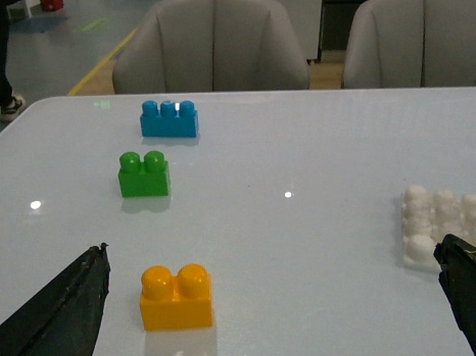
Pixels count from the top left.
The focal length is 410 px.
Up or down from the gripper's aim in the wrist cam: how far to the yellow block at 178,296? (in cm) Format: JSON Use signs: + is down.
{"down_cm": 21.8}
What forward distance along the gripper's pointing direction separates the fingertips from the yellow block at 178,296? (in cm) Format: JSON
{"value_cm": 17.0}
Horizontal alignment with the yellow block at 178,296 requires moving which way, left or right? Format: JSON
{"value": "left"}
